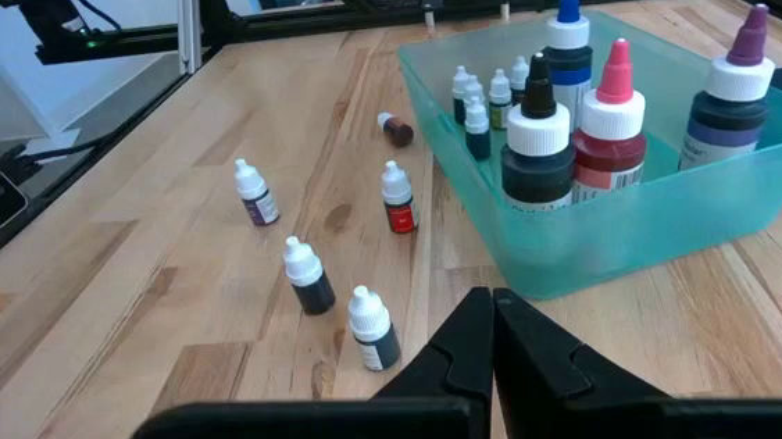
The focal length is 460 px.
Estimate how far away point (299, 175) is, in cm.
36.3
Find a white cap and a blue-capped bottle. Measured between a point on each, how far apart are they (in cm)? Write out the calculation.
White cap: at (368, 314), depth ≈ 19.8 cm
Blue-capped bottle: at (570, 52), depth ≈ 28.7 cm
Offset in the image plane ≈ 18.7 cm
Depth offset = 28.7 - 19.8 = 8.9 cm
Total distance = sqrt(offset in the image plane^2 + depth offset^2) = sqrt(18.7^2 + 8.9^2) = 20.7 cm
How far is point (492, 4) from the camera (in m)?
0.627
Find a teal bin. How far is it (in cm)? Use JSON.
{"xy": [563, 249], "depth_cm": 21.1}
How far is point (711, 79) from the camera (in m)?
0.228
